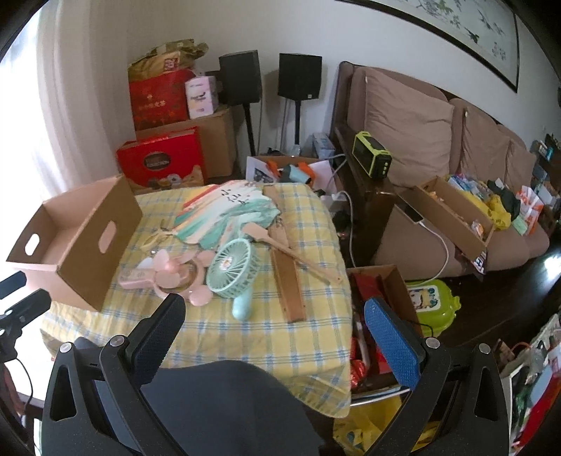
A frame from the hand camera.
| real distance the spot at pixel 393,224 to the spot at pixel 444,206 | 22.0 centimeters |
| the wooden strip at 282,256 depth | 32.8 centimeters |
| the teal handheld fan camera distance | 26.2 centimeters |
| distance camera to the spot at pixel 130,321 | 24.4 centimeters |
